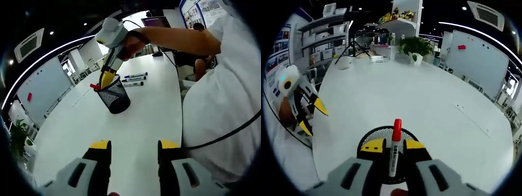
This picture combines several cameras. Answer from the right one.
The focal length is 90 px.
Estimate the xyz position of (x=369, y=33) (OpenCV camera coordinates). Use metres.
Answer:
(-2.093, -5.048, 5.080)

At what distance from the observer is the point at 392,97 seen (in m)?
0.350

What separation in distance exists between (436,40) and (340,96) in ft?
19.105

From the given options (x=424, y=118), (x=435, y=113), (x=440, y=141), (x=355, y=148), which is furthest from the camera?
(x=435, y=113)

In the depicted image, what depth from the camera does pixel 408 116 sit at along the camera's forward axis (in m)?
0.274

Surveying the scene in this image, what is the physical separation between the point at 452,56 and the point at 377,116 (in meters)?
1.226

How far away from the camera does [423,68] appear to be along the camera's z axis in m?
0.766

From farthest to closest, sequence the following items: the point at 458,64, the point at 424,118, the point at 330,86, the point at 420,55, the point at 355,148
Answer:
the point at 458,64
the point at 420,55
the point at 330,86
the point at 424,118
the point at 355,148

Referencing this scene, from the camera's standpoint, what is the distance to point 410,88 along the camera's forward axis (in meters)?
0.422

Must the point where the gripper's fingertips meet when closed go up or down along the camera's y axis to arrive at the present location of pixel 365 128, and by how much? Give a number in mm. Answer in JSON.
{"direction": "down", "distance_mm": 31}

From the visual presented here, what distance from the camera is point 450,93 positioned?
0.427 m

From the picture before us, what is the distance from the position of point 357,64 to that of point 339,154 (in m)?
0.779

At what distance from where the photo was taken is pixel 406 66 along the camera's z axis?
0.729 metres

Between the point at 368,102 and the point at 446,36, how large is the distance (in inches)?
218.68

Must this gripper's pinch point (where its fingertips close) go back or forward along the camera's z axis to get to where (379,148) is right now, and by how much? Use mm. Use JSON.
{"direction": "back", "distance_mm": 50}

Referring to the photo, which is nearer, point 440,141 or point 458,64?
point 440,141

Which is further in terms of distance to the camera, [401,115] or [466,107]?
[466,107]

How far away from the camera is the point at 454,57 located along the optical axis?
34.31 inches

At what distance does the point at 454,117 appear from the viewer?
27.8cm

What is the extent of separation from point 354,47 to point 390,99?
0.962 metres

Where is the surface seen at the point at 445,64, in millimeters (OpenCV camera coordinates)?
(720, -492, 1044)

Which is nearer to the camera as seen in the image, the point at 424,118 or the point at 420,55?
the point at 424,118

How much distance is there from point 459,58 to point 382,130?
4.094 ft

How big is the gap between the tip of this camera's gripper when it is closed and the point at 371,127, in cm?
13.1

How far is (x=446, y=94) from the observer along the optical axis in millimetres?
411

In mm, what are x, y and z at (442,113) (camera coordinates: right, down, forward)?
(178, 61, 293)

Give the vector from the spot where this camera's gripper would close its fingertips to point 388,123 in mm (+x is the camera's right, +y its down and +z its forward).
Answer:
(-35, 19, 117)
